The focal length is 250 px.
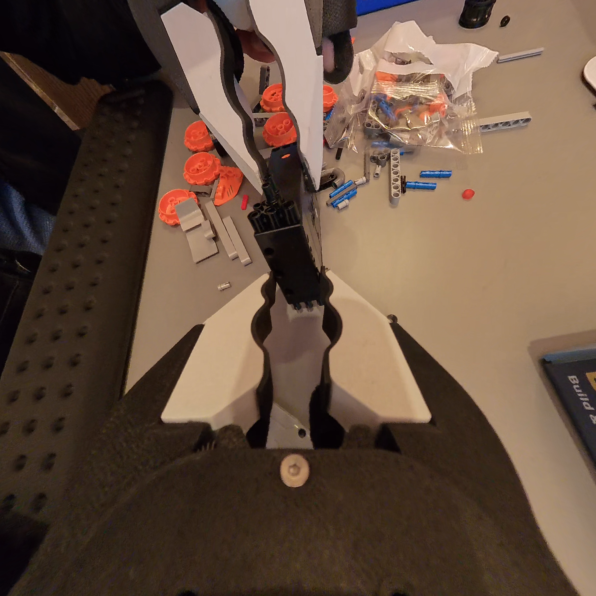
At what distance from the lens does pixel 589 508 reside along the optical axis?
128 millimetres

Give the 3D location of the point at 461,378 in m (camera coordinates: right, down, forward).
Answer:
(0.104, 0.051, 0.159)

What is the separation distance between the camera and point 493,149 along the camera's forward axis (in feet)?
0.71

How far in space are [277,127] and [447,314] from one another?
23.7 cm

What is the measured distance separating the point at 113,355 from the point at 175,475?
186 millimetres

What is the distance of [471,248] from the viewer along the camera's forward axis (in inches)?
7.40

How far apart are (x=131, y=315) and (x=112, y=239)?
0.07 meters

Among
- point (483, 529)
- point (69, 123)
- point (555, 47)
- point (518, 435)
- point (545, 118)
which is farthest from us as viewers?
point (69, 123)

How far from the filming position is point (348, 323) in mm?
94

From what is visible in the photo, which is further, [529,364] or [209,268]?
[209,268]

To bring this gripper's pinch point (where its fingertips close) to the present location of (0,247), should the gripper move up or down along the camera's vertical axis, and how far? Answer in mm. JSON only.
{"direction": "up", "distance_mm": 31}

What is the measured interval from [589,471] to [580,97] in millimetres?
298

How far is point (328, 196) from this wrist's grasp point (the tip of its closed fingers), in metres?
0.11

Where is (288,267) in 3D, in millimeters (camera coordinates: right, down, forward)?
(-5, -17, 136)

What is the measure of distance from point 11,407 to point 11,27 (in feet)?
1.16

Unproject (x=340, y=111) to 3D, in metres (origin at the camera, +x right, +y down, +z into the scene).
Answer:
(0.040, -0.179, 0.241)

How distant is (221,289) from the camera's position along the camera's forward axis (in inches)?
8.20

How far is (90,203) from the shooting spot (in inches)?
9.71

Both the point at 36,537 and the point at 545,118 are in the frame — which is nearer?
the point at 36,537

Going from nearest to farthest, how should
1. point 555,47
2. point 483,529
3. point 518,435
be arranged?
point 483,529
point 518,435
point 555,47

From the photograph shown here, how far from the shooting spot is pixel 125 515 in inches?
1.70

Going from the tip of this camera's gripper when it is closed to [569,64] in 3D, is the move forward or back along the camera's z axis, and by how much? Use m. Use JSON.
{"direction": "forward", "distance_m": 0.084}

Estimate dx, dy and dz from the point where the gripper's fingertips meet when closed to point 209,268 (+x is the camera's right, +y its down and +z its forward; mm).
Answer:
(-79, -11, 69)

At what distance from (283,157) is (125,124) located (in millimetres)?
247

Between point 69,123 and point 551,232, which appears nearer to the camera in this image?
point 551,232

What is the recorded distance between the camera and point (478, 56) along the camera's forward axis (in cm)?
21.8

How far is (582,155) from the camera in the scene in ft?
0.66
